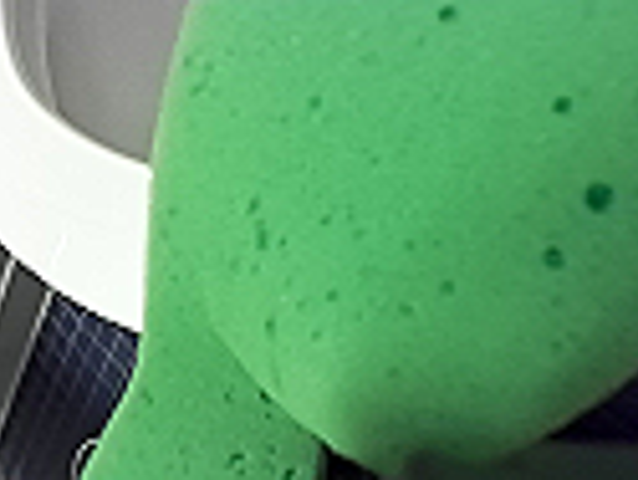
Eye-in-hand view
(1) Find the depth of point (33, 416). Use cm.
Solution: Its depth is about 95.3 centimetres.
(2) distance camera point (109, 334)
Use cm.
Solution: Roughly 84.3 centimetres from the viewpoint.
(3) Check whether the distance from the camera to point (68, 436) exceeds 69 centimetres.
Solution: Yes
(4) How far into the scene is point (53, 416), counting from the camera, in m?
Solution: Somewhere near 0.922 metres.
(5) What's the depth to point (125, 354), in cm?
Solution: 82.3 centimetres.
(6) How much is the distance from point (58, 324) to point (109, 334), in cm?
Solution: Roughly 15.9 centimetres in a straight line.
